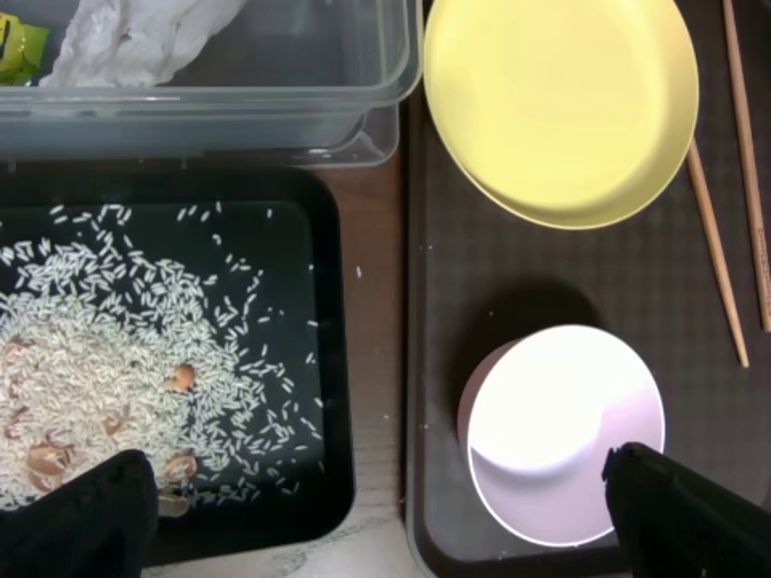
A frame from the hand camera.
Query: Centring the white bowl at <559, 395> horizontally in the frame: does it need to travel right or left? Return JSON.
Result: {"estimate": "left"}
Query: Is the white bowl at <559, 395> too wide to fit in a gripper that opens to 0.15 m? Return JSON.
Result: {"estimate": false}
